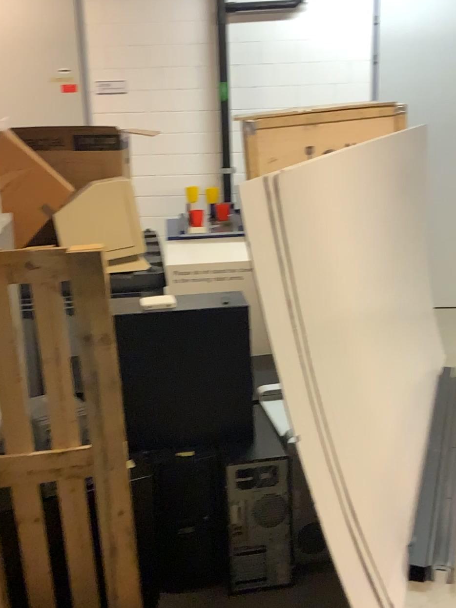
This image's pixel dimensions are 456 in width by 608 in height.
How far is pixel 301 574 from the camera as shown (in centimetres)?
260

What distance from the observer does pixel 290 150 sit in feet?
12.0

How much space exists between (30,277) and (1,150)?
1543 mm

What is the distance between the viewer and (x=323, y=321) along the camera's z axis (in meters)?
2.42

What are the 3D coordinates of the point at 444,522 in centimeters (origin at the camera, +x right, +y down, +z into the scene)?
(79, 80, 282)

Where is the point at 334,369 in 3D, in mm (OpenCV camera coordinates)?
(341, 209, 2472)

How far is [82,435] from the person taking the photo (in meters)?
2.22

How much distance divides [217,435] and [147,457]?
0.23 meters

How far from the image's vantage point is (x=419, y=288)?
4.26 meters

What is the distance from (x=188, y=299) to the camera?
2519 mm

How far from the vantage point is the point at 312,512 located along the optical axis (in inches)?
101

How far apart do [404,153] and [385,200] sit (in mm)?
561

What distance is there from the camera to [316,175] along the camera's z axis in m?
2.49

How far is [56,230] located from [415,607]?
2.11 meters

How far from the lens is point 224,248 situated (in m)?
3.63

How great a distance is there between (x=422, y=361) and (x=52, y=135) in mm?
2239

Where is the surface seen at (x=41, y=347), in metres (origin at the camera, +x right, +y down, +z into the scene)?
(-0.49, 0.11, 2.06)
